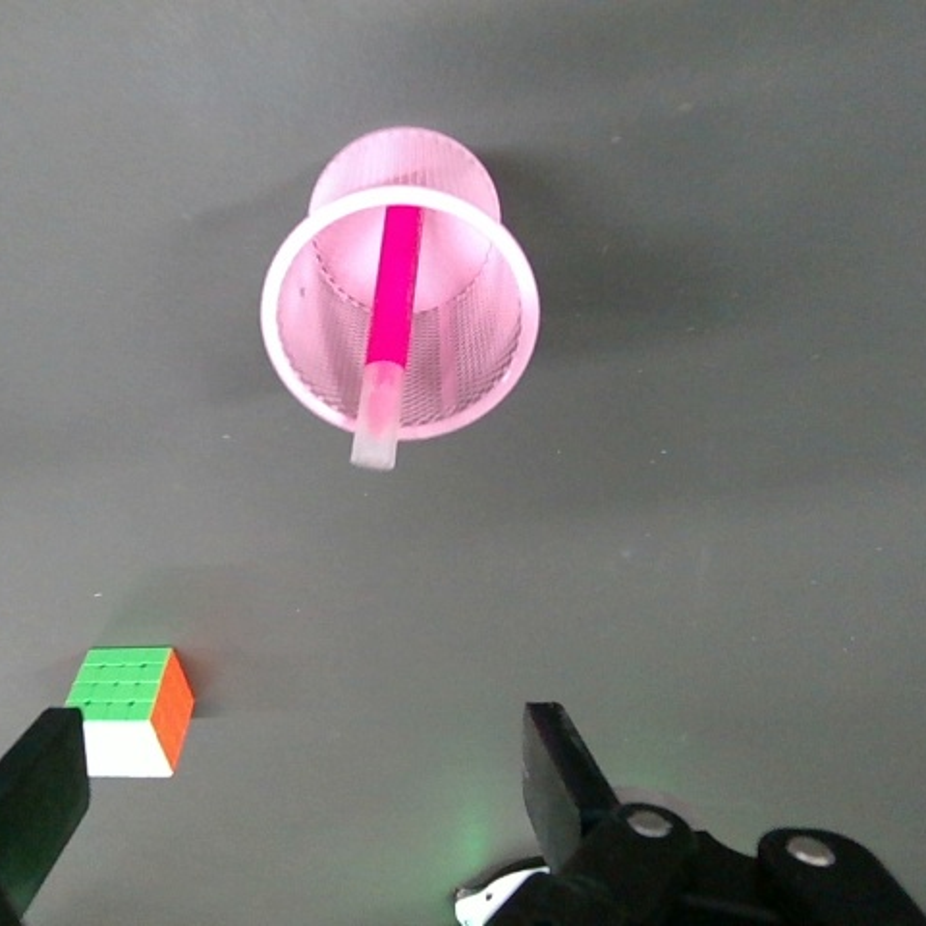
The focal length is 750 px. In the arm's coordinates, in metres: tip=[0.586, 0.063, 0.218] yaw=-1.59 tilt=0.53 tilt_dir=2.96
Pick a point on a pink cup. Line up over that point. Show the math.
Pink cup: at (292, 367)
Going straight down, the gripper lands at: (352, 463)
Gap right in the picture ≈ -0.023 m
Gap up in the picture ≈ 0.028 m
Picture right, in the arm's axes = (cos(yaw), sin(yaw)) = (cos(-1.59), sin(-1.59)) = (-0.019, -1.000)
Picture up, in the arm's axes = (-sin(yaw), cos(yaw)) = (1.000, -0.019)
Move = gap right × picture right + gap up × picture up = -0.023 × (-0.019, -1.000) + 0.028 × (1.000, -0.019) = (0.028, 0.022) m
Goal = tip + move = (0.586, 0.063) + (0.028, 0.022) = (0.614, 0.085) m
Distance to move = √(0.028² + 0.022²) = 0.036 m
Lined up before moving (within 0.02 m)? 0.036 ≥ 0.02, so no
